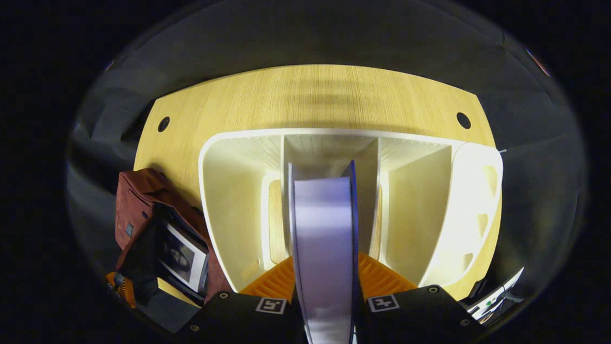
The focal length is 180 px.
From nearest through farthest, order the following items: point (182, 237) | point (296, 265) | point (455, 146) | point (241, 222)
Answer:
1. point (296, 265)
2. point (455, 146)
3. point (241, 222)
4. point (182, 237)

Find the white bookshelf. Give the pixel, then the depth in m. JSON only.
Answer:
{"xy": [234, 199], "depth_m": 0.219}

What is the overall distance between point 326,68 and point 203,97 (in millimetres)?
321

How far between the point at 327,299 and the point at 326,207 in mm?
67

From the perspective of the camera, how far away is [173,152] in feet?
1.150

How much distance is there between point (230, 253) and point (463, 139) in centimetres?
52.3

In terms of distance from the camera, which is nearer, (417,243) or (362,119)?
(417,243)

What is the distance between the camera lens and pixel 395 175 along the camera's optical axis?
0.252m

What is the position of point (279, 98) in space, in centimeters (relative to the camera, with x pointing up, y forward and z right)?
(17.4, 33.7, -5.7)

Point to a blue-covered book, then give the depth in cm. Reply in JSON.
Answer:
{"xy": [325, 237], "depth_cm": 9.1}

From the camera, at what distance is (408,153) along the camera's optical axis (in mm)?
165

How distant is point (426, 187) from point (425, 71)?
1.080ft

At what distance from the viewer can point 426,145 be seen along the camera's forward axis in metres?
0.135

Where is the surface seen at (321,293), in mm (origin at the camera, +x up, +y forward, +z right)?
(-82, 82, 8)

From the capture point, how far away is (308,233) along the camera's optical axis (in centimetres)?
9.2

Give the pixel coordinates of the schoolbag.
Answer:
[141,199]

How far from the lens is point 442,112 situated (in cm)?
29.5

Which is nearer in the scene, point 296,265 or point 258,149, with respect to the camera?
point 296,265

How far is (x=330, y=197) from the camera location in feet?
0.315

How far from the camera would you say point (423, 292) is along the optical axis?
5.2 centimetres
